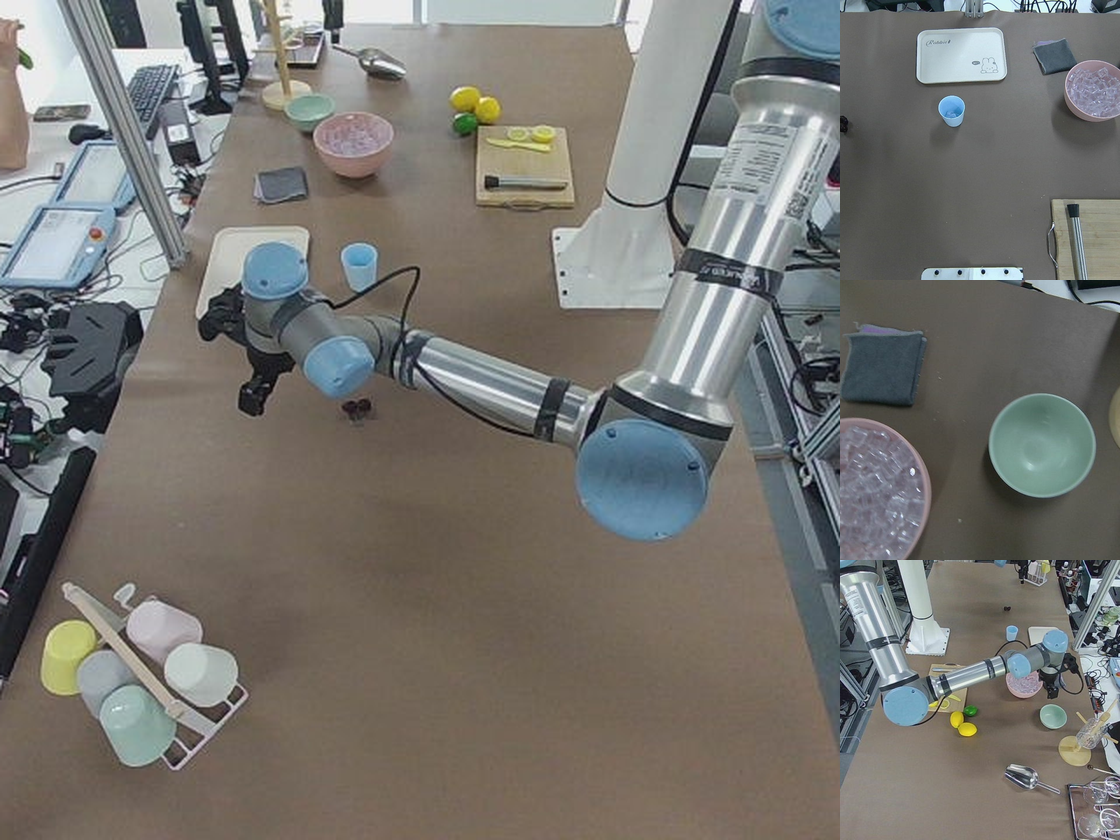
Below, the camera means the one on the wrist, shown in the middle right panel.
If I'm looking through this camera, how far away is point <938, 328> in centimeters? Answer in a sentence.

I'd say 45.4 centimetres.

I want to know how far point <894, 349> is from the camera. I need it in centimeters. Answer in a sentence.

Its depth is about 44.9 centimetres.

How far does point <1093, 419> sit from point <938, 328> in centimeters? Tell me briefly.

Approximately 28.8 centimetres.

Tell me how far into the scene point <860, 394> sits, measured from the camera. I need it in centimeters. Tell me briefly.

Depth: 43.9 centimetres.

